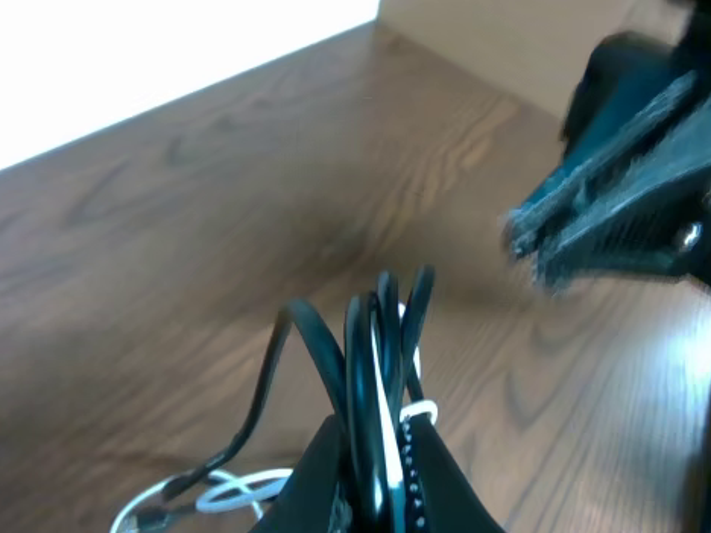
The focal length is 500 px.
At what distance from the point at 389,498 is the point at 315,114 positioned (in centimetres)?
67.8

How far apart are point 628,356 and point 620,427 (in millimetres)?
94

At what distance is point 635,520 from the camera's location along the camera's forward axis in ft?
1.335

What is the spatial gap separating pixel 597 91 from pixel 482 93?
0.718 m

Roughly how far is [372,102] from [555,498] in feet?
1.912

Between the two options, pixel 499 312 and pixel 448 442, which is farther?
pixel 499 312

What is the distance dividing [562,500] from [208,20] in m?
0.662

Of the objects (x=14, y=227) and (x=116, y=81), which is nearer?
(x=14, y=227)

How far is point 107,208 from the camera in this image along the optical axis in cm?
51.5

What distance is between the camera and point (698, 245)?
0.166 metres

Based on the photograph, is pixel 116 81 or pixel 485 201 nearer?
pixel 116 81

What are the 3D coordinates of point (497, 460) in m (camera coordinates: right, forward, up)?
(0.123, 0.418, -0.168)

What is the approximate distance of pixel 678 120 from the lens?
0.159m

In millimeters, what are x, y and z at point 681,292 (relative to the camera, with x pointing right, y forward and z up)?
(421, 614, -33)

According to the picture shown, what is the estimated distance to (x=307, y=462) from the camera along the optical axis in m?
0.072

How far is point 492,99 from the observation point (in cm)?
84.2

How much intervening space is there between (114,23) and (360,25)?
510mm

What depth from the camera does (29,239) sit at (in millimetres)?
473

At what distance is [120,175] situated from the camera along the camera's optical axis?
21.61 inches

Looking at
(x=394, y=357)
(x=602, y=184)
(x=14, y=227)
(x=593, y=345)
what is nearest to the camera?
(x=394, y=357)

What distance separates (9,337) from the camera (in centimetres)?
40.8

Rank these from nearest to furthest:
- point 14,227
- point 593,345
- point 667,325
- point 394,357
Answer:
point 394,357 → point 14,227 → point 593,345 → point 667,325

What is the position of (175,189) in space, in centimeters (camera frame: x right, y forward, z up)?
(-19.7, 55.2, 8.5)
